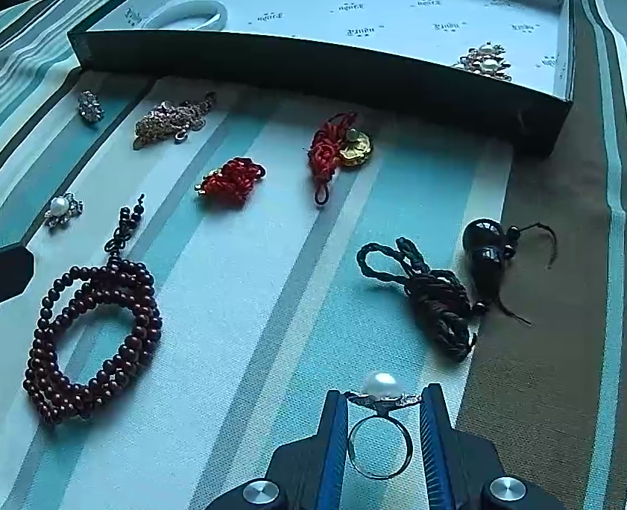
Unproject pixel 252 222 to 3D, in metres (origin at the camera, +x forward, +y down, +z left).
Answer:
(0.196, -0.014, 0.027)

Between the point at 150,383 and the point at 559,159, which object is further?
the point at 559,159

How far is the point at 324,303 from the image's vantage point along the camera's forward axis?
170 millimetres

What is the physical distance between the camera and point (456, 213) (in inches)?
7.39

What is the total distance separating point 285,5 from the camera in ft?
1.04

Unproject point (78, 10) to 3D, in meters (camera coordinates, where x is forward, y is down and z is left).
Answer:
(0.392, -0.263, 0.262)

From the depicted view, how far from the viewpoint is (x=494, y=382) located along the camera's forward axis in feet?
0.47

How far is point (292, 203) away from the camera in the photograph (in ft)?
0.66

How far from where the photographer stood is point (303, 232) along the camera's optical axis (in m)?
0.19

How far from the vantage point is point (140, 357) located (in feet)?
0.53

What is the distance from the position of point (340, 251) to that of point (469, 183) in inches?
2.71

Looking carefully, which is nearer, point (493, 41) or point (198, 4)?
point (493, 41)

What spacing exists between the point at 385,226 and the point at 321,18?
0.20 m

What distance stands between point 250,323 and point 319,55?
0.452 feet

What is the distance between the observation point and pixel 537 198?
0.19 meters

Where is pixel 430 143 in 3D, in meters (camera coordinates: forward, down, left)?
(0.214, -0.055, -0.056)

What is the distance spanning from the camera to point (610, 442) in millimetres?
124

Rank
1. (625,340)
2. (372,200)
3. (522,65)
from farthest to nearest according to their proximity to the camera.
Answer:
(522,65) > (372,200) > (625,340)

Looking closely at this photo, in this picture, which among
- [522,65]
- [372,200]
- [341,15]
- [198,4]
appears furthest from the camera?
[198,4]

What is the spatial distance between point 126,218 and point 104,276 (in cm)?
3.6

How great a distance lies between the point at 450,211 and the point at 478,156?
4.0 centimetres

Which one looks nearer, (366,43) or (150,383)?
(150,383)

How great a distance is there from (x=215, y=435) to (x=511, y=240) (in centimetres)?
13.7
